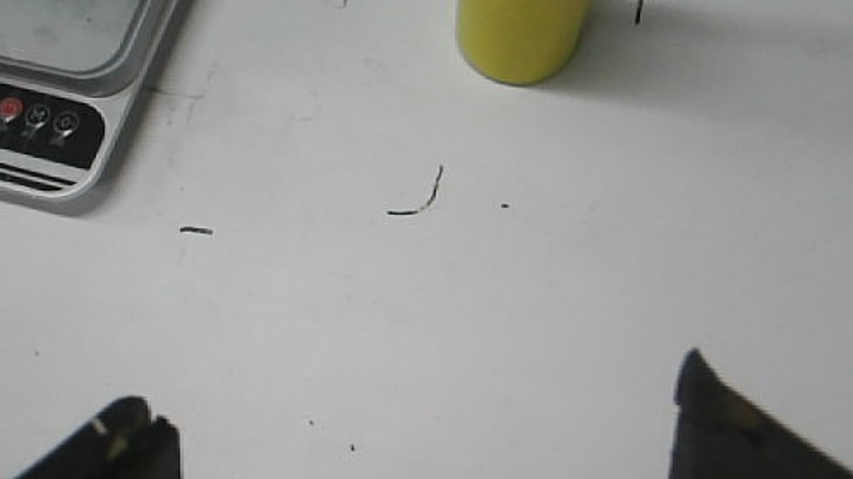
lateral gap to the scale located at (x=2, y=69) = 7.8 inches left.
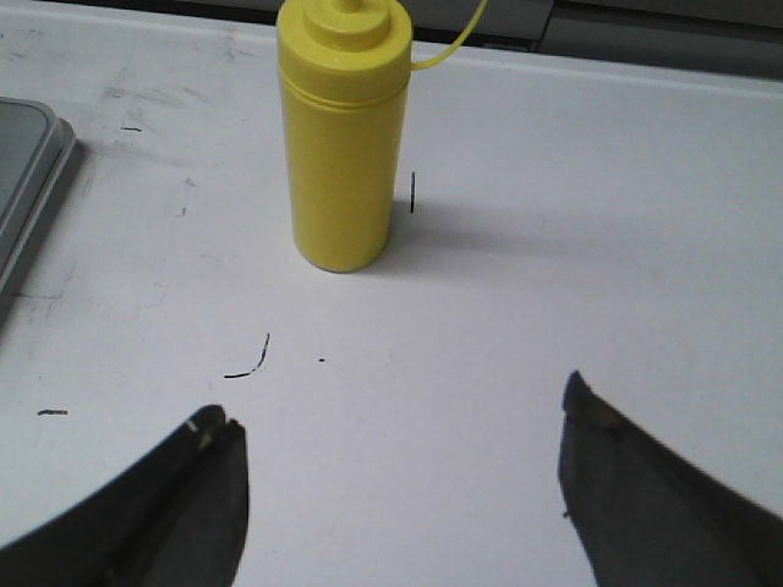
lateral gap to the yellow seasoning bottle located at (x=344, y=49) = 0.9 inches left.
